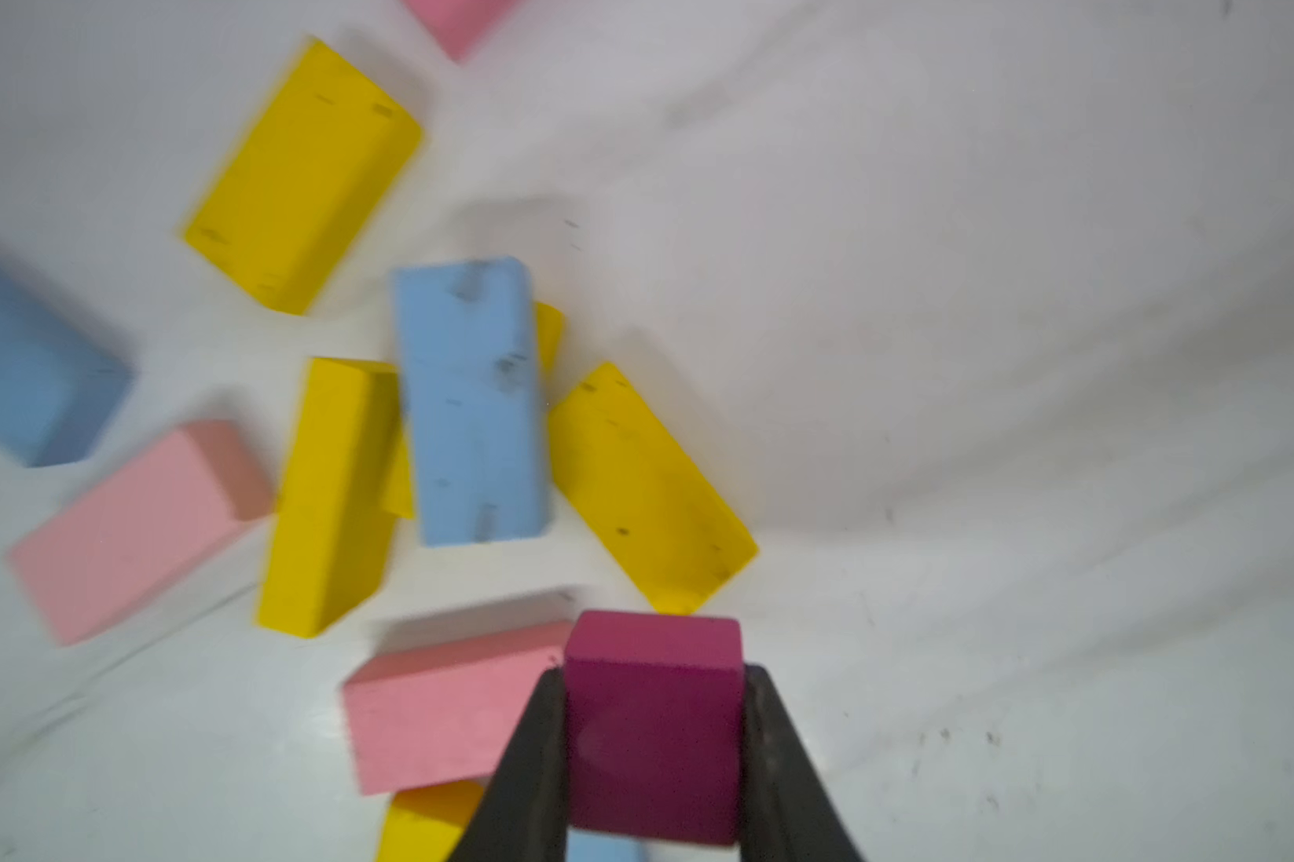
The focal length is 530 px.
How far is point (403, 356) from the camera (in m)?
0.121
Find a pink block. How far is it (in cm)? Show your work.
Pixel: (191, 494)
Edges: (107, 479), (177, 578)
Size in the image = √((177 - 107)² + (578 - 479)²) = 121 px
Physical size ≈ 3.0 cm
Distance from the camera = focal length · physical size / size in the image = 530 · 3.0 / 121 = 13.1 cm
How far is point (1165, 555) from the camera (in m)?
0.147
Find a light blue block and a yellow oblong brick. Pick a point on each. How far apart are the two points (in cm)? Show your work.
Light blue block: pixel (463, 308), depth ≈ 12.0 cm
Yellow oblong brick: pixel (631, 480), depth ≈ 13.5 cm
Gap in the image plane ≈ 5.4 cm
Depth gap = 13.5 - 12.0 = 1.5 cm
Straight-line distance = √(gap in the image plane² + depth gap²) = √(5.4² + 1.5²) = 5.6 cm
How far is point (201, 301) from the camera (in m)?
0.153
